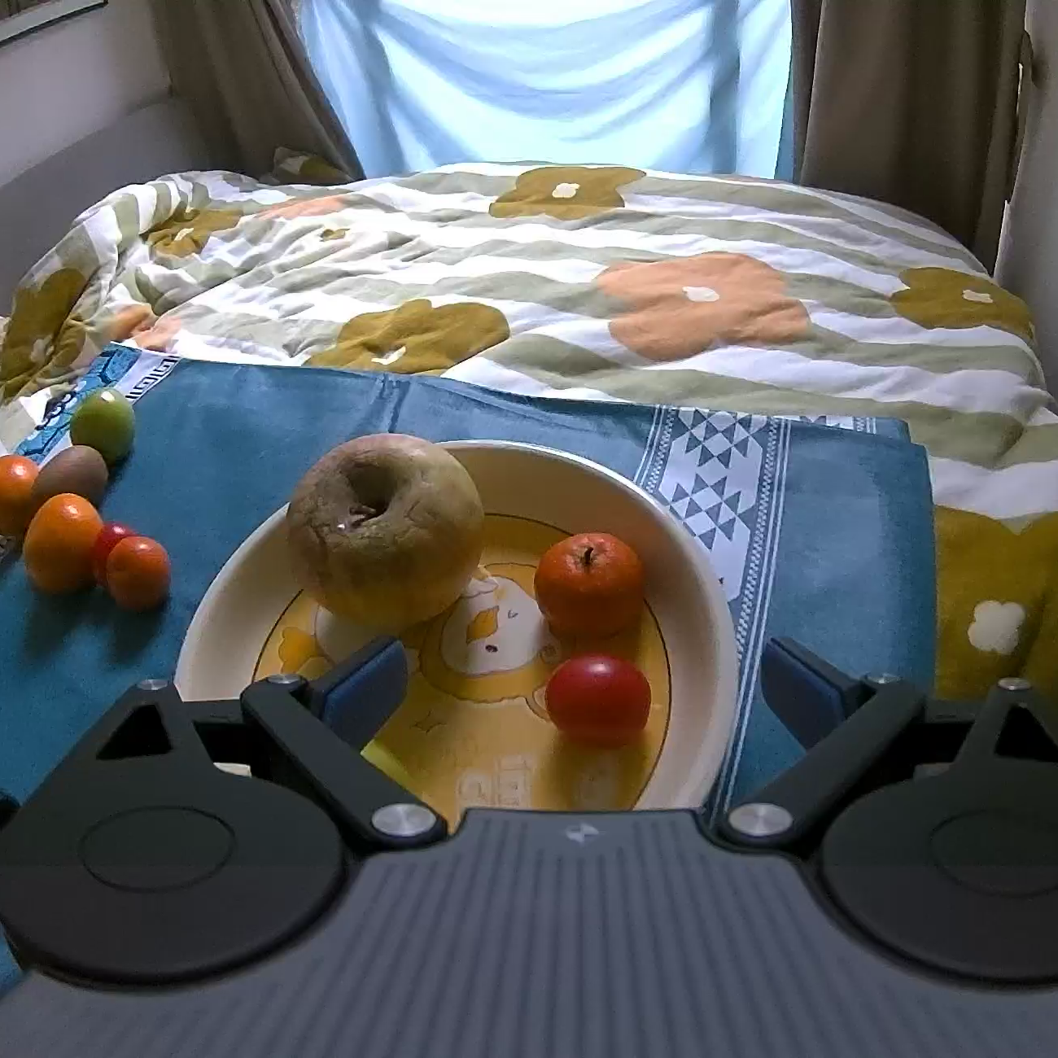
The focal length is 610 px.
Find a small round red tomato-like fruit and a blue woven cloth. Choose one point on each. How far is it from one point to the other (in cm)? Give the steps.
Small round red tomato-like fruit: pixel (596, 696), depth ≈ 18.3 cm
Blue woven cloth: pixel (813, 523), depth ≈ 25.5 cm
Gap across the image ≈ 11.1 cm
Depth gap = 25.5 - 18.3 = 7.2 cm
Distance = √(gap across the image² + depth gap²) = √(11.1² + 7.2²) = 13.2 cm
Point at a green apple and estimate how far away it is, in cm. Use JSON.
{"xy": [103, 424], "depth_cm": 31.3}
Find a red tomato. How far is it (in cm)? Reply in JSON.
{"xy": [112, 531], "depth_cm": 25.6}
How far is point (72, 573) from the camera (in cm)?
24.3
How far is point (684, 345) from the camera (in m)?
0.706
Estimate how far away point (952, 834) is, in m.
0.047
